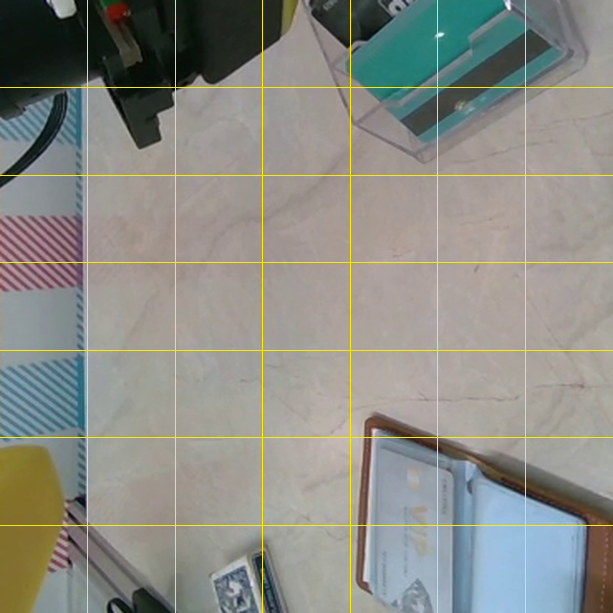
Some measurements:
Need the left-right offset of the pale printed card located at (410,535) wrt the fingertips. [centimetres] Probably 1.8 cm right.
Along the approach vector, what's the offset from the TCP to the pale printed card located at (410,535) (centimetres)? Roughly 17.3 cm ahead of the tips.
